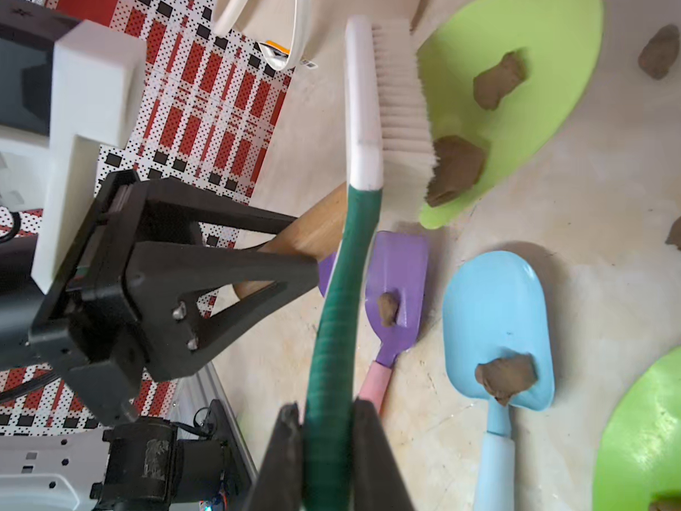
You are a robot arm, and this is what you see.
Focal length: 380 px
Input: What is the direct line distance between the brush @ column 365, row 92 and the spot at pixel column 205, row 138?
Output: approx 0.635 metres
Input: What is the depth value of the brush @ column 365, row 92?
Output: Roughly 0.127 metres.
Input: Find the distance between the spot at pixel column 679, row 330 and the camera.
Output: Roughly 0.185 metres.
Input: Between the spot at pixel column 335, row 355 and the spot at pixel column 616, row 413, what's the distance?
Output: That's roughly 0.165 metres.
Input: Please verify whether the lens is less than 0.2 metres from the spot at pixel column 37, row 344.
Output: yes
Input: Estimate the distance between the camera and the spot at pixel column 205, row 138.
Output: That's 0.683 metres.
